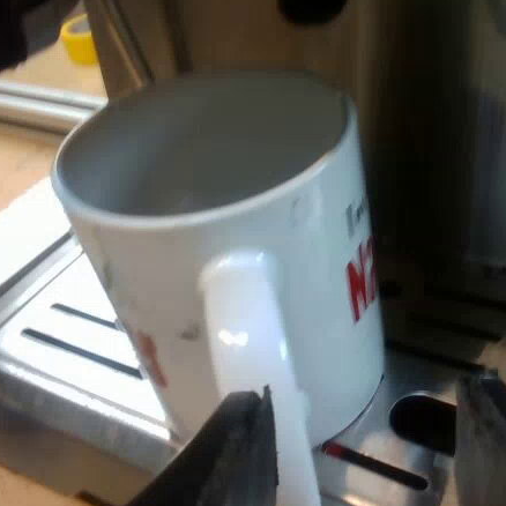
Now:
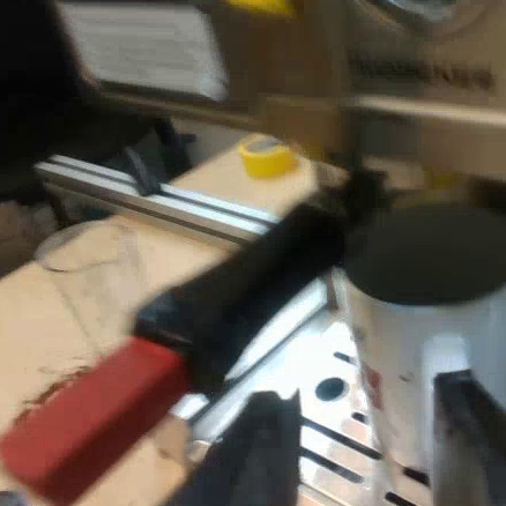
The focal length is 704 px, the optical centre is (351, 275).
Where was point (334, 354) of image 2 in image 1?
hidden
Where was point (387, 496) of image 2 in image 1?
hidden
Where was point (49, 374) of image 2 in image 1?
out of view
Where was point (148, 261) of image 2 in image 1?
out of view
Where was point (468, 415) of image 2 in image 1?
on the gripper
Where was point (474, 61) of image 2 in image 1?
out of view
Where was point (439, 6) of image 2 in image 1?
out of view
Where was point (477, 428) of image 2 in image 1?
on the gripper
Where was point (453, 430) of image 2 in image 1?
on the gripper
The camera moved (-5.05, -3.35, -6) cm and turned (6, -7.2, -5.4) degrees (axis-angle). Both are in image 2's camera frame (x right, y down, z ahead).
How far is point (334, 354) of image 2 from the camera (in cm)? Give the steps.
In image 1: hidden, so can't triangulate
Depth ≈ 40.1 cm
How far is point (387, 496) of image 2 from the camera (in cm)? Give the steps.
In image 1: hidden, so can't triangulate
Depth ≈ 31.8 cm
